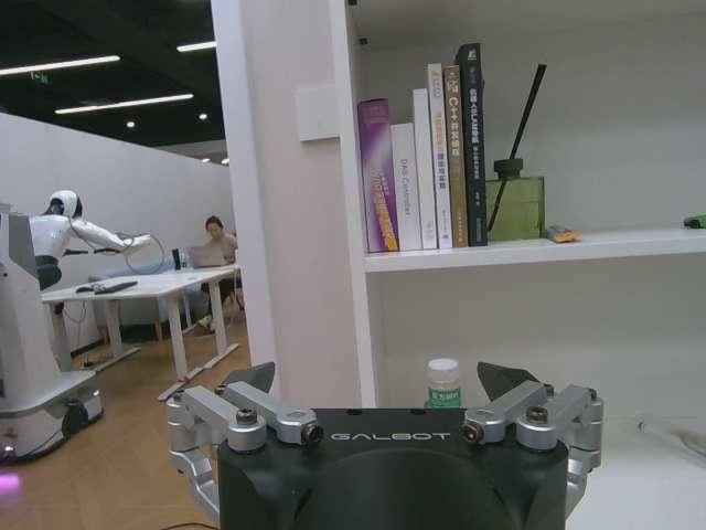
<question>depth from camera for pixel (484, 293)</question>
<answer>2.5 ft from the camera.</answer>
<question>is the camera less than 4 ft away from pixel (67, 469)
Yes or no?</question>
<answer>no</answer>
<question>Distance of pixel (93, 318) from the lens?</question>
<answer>The depth is 14.0 ft.</answer>
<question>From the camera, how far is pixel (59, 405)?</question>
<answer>It's roughly 7.9 ft from the lens.</answer>
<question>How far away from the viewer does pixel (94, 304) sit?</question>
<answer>Looks like 14.0 ft.</answer>
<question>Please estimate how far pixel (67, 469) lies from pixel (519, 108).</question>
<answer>Best guess: 8.4 ft.</answer>
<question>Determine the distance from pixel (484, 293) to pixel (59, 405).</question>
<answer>Looks like 8.5 ft.</answer>
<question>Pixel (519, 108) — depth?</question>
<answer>Approximately 2.4 ft.</answer>
